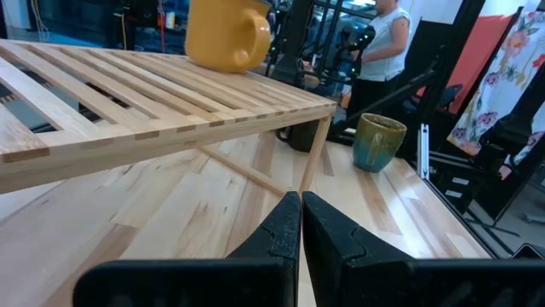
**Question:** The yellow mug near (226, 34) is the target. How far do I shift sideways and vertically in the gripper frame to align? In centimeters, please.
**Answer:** Left: 7.1 centimeters and up: 8.1 centimeters

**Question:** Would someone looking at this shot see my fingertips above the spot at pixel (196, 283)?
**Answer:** Yes

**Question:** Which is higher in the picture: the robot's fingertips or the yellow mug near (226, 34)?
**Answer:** The yellow mug near (226, 34)

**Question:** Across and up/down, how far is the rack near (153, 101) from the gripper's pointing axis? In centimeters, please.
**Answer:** Left: 10.5 centimeters and up: 2.2 centimeters

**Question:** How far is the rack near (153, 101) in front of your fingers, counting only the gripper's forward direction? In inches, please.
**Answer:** 4.7 inches

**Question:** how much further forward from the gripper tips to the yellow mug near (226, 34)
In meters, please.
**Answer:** 0.278 meters

